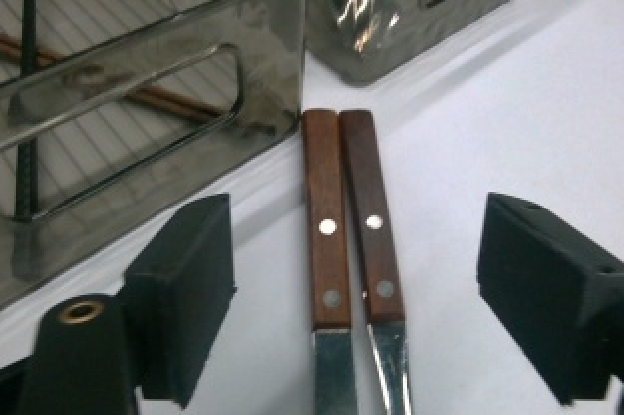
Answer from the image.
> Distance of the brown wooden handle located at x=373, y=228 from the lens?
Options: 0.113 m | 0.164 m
0.164 m
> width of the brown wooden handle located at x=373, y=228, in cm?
1.3 cm.
